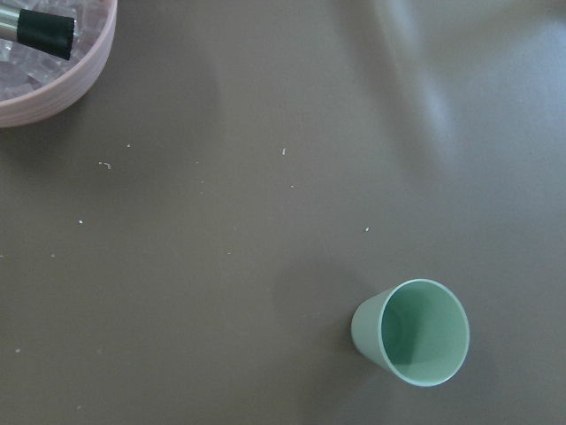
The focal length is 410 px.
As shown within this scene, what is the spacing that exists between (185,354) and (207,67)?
0.28 m

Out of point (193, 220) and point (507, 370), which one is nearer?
point (193, 220)

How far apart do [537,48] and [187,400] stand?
0.57 metres

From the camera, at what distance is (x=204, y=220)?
1.239 ft

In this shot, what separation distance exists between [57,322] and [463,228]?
1.290ft

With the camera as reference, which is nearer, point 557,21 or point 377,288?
point 377,288

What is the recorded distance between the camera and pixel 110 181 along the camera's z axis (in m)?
0.37

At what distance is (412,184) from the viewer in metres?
0.43

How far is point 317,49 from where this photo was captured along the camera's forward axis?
44.9cm

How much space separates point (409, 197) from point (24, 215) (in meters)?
0.36

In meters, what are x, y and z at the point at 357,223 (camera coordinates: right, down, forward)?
(0.074, 0.009, 0.410)

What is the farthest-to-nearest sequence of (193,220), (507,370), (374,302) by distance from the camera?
(507,370) > (193,220) > (374,302)

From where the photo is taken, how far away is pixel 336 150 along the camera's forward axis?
424 mm

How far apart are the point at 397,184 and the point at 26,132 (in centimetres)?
35.5

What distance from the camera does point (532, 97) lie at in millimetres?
499

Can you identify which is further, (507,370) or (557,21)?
(557,21)

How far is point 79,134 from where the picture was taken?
372 mm

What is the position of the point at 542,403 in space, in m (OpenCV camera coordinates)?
(0.257, 0.187, 0.406)

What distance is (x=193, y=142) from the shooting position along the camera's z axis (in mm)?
393

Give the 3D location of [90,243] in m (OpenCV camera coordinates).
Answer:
(-0.165, 0.024, 0.352)

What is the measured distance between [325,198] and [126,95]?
0.705ft

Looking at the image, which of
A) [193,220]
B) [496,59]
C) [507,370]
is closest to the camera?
[193,220]

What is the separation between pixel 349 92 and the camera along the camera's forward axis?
44.5 centimetres
